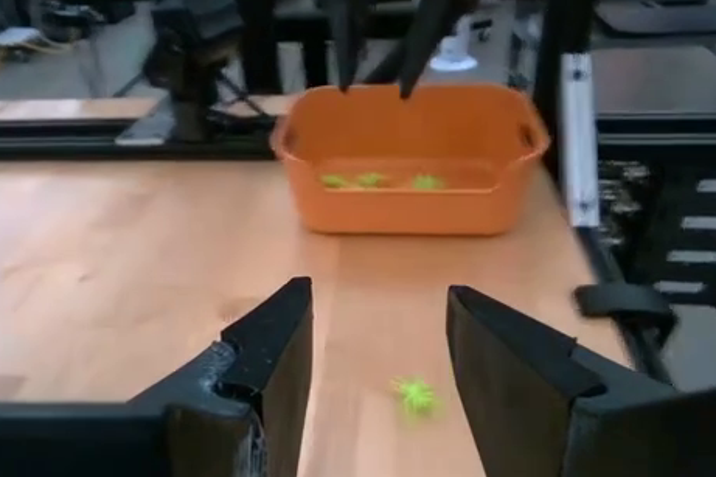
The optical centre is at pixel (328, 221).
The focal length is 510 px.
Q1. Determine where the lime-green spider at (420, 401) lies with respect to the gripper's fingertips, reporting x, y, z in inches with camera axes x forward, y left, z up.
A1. 7.0, -1.7, -3.3

